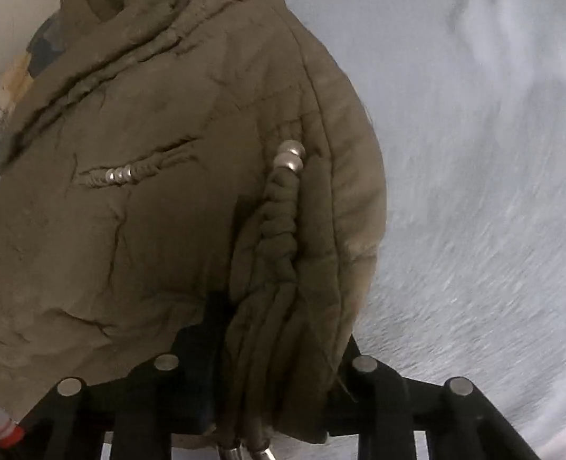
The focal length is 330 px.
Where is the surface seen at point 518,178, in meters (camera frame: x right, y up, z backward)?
(0.112, 0.023, -0.122)

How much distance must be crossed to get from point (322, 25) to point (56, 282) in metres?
0.285

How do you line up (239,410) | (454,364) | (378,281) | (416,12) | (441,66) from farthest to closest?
(416,12)
(441,66)
(378,281)
(454,364)
(239,410)

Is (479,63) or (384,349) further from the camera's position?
(479,63)

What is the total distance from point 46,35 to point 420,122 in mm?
891

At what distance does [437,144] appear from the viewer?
147 mm

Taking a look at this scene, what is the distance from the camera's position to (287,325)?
95 mm

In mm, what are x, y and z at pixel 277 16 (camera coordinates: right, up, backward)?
(-2, 167, -215)

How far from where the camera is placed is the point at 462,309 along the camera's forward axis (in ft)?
0.385

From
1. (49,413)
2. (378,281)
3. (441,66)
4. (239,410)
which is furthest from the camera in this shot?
(441,66)

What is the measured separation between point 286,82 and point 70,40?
55.3cm

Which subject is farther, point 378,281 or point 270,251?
point 378,281

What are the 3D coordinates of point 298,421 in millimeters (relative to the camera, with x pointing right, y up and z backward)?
(5, -55, -82)

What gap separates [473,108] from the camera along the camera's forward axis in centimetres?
14.5

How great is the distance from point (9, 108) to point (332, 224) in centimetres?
100.3

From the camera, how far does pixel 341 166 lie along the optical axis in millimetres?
131

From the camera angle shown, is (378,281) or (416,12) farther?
(416,12)

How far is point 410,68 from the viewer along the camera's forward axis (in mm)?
173

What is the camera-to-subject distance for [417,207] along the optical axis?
14.0cm

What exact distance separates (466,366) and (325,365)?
2.80 inches

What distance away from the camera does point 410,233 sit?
13.8cm

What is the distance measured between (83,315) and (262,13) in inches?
10.07

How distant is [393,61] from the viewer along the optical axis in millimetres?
181
